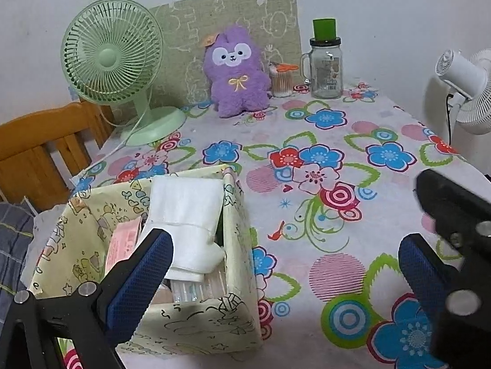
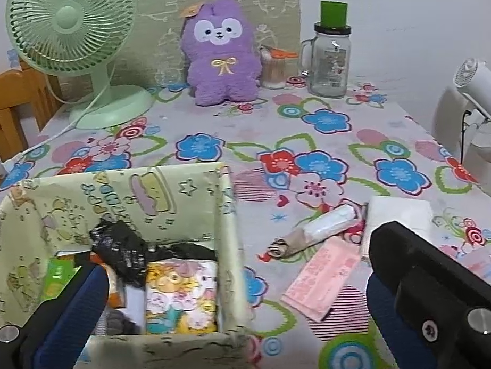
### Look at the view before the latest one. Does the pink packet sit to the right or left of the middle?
Left

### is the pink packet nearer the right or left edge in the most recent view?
Right

